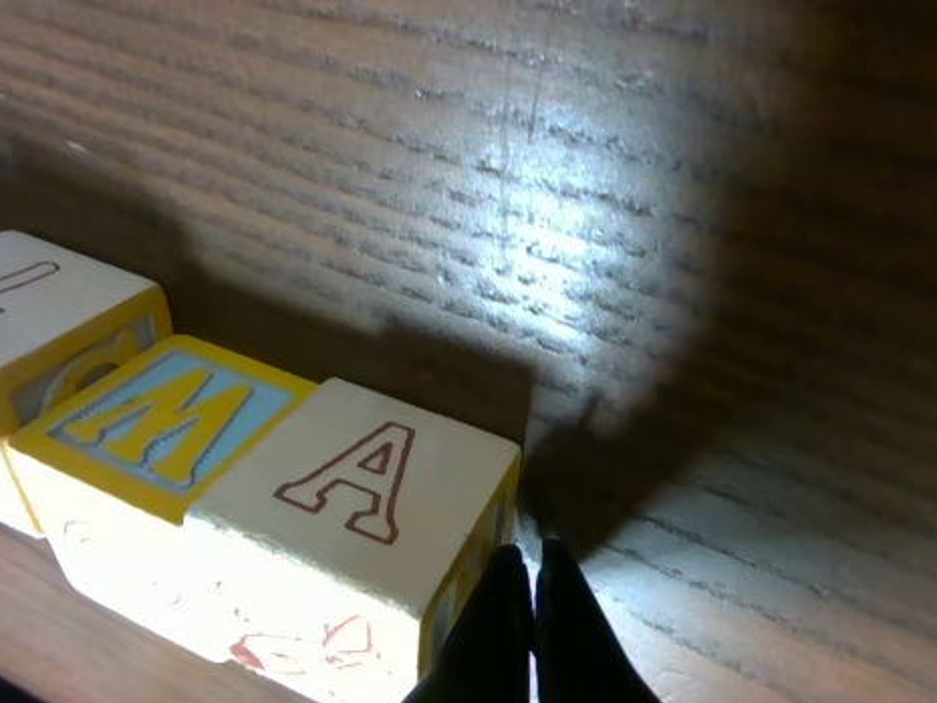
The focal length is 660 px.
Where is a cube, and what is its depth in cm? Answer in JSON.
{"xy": [121, 456], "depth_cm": 8.2}
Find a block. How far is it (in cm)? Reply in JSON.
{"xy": [19, 319], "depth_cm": 8.7}
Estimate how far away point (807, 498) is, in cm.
7.6
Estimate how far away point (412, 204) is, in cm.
7.5
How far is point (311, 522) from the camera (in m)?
0.073
